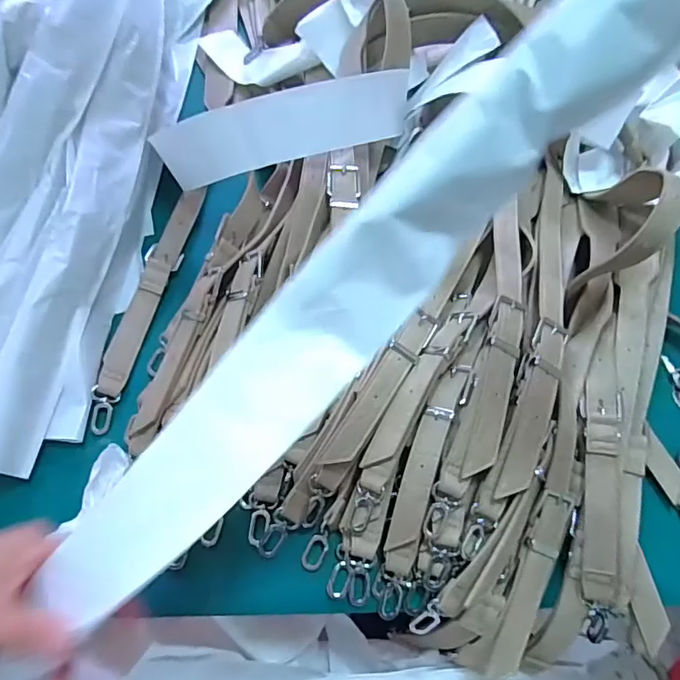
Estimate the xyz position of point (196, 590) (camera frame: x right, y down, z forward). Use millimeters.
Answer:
(-117, 206, 387)

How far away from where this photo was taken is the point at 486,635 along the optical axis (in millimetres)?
387

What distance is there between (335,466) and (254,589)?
123 millimetres

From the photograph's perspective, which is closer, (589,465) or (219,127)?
(589,465)

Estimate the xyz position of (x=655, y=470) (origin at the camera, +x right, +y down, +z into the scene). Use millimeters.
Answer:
(284, 121, 453)

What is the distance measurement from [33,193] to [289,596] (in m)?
0.422

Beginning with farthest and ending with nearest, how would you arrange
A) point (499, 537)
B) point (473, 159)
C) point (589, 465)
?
point (589, 465), point (499, 537), point (473, 159)

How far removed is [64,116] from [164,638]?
506 millimetres

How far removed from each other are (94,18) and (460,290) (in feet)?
1.494

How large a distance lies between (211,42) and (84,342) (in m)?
0.493

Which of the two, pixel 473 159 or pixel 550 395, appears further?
pixel 550 395

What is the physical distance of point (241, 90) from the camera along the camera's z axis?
682 mm

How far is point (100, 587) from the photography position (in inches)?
9.90

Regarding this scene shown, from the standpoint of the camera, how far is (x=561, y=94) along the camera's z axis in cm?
21.9

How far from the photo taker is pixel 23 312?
42.2 cm

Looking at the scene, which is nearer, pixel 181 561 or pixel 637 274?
pixel 181 561

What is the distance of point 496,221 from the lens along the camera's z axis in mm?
515

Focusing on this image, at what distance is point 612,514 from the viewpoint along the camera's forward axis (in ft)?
1.334

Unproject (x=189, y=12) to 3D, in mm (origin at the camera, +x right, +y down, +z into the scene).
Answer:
(-213, -455, 734)

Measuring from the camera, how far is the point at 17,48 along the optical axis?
1.521 feet

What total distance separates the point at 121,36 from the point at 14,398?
15.44 inches

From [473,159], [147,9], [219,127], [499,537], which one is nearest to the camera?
[473,159]

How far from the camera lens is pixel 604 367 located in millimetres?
462
